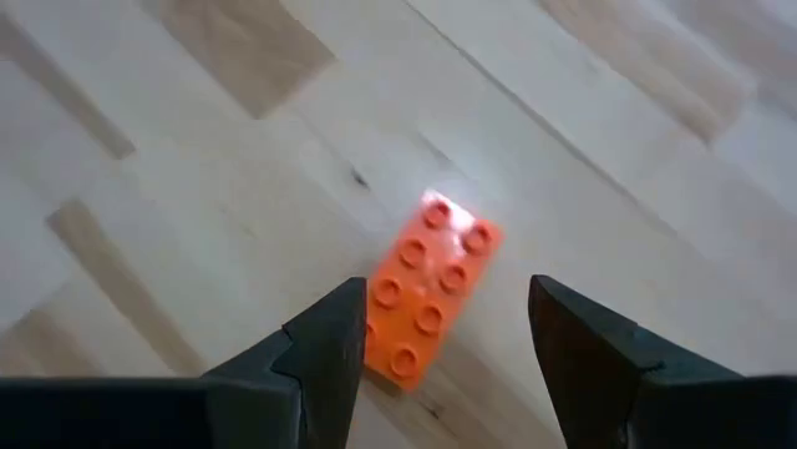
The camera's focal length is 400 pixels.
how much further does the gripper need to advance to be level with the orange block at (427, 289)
About 0.027 metres along the axis.

